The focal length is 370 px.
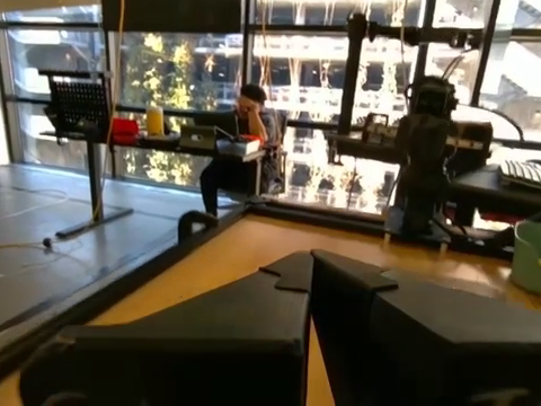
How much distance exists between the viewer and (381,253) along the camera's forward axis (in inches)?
26.85

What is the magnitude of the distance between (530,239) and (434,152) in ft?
0.884

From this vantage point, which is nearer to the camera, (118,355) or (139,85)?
(118,355)

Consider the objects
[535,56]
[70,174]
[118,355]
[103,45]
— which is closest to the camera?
[118,355]

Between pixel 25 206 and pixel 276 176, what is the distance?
2.288 metres

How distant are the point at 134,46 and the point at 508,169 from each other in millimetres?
3691

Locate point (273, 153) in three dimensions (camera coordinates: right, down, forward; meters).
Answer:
(0.020, -0.339, 2.542)

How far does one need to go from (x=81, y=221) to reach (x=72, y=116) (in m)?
1.050

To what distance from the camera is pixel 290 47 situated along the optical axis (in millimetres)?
3341

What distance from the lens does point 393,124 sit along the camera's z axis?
23.86 inches

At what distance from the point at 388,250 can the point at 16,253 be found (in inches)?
101.70

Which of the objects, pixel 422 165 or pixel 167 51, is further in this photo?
pixel 167 51

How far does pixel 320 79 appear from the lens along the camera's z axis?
10.850ft

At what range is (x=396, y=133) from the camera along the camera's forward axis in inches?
23.21

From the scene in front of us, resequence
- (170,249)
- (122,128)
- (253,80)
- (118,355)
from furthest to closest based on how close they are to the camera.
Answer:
(253,80) > (122,128) > (170,249) > (118,355)

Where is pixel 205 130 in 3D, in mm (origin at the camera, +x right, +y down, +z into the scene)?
(-375, -421, 2126)

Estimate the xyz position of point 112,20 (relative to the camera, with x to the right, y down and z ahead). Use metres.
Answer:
(-1.581, -1.818, 3.659)

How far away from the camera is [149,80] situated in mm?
3719

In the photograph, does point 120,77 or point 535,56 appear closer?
point 535,56

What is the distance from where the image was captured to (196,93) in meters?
3.619

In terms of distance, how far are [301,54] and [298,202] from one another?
278.6cm

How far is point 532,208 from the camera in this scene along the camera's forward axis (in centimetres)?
86.8

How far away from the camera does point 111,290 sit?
0.461m
